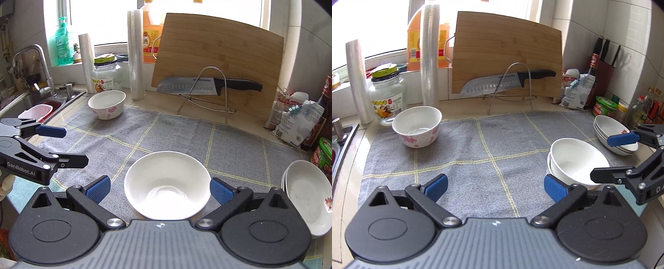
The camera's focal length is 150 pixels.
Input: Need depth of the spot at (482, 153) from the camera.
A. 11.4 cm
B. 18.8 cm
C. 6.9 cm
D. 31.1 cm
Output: D. 31.1 cm
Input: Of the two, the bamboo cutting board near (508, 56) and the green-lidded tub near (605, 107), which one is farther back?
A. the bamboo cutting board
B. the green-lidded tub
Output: B. the green-lidded tub
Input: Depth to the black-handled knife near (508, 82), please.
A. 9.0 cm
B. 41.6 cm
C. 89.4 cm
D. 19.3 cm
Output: B. 41.6 cm
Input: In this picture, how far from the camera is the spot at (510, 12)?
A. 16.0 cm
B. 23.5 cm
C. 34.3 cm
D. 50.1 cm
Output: D. 50.1 cm
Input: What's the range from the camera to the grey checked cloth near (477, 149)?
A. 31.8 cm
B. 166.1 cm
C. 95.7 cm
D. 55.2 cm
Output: A. 31.8 cm
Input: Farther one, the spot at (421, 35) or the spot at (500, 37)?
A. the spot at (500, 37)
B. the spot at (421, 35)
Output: A. the spot at (500, 37)
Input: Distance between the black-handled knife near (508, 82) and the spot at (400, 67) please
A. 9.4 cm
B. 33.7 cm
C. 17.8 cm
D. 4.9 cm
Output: B. 33.7 cm
